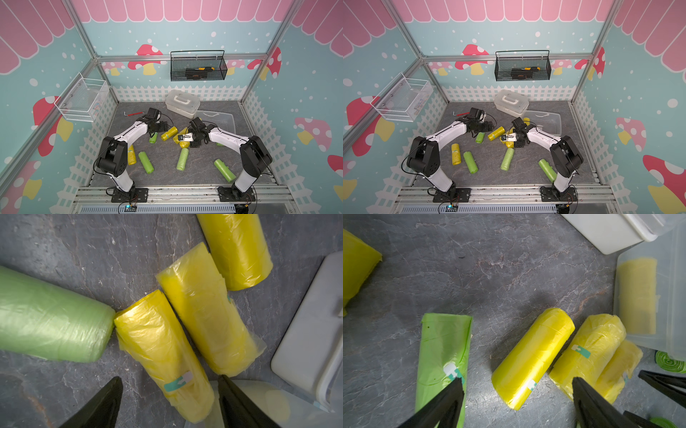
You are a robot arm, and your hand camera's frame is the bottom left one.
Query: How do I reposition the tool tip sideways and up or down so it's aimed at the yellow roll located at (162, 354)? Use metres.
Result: Shift it 0.006 m left and 0.007 m up.
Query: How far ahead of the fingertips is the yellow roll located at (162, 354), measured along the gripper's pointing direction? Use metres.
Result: About 0.025 m, forward only.
